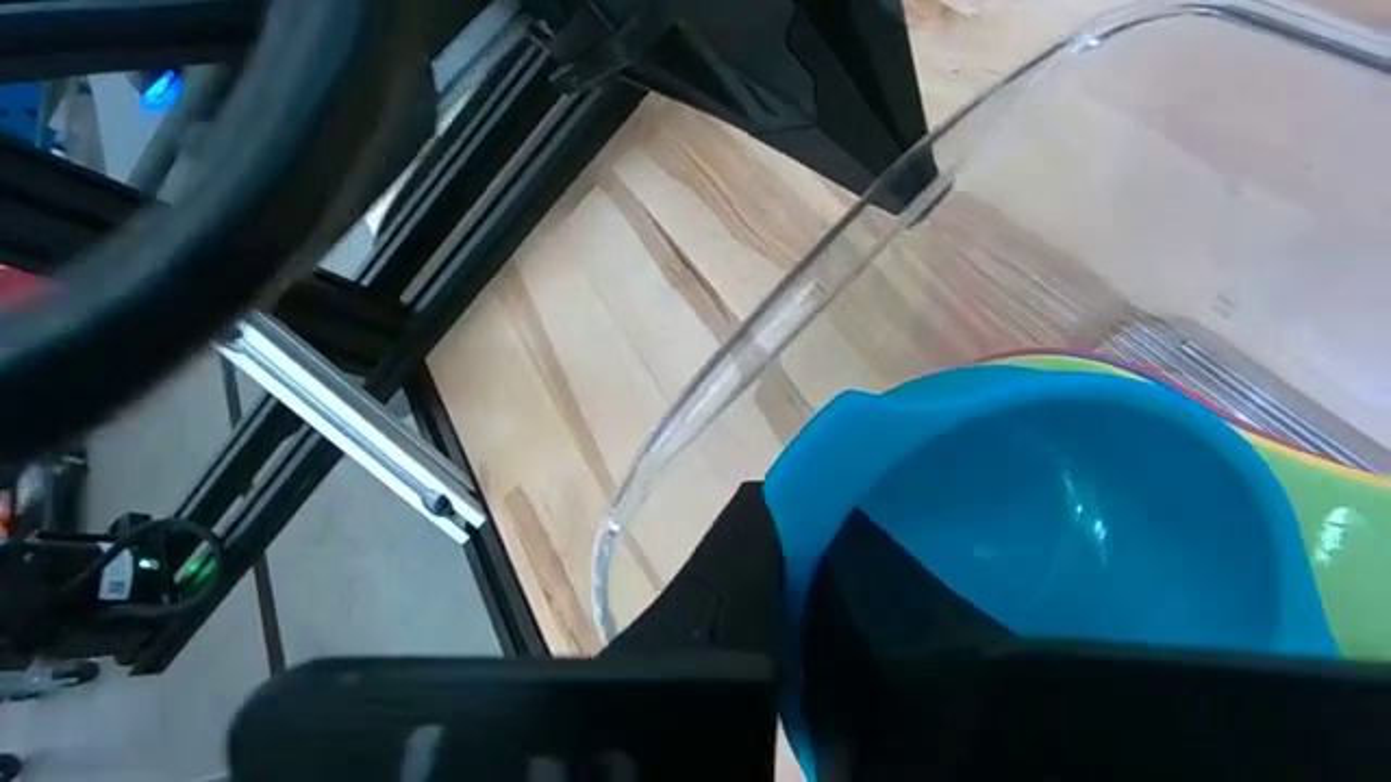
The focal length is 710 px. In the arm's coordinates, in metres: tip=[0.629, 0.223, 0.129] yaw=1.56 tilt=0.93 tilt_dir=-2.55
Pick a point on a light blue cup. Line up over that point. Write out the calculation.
Light blue cup: pixel (1044, 522)
Where the gripper would land: (1003, 584)
Gap right in the picture ≈ 0.032 m
Gap up in the picture ≈ -0.001 m
Picture right, in the arm's axes = (cos(yaw), sin(yaw)) = (cos(1.56), sin(1.56)) = (0.011, 1.000)
Picture up, in the arm's axes = (-sin(yaw), cos(yaw)) = (-1.000, 0.011)
Move = gap right * picture right + gap up * picture up = 0.032 * (0.011, 1.000) + (-0.001) * (-1.000, 0.011) = (0.001, 0.032) m
Target = tip + move = (0.629, 0.223) + (0.001, 0.032) = (0.630, 0.255) m
Distance to move = sqrt(0.001^2 + 0.032^2) = 0.032 m
Already lined up (within 0.02 m)? 0.032 >= 0.02, so no
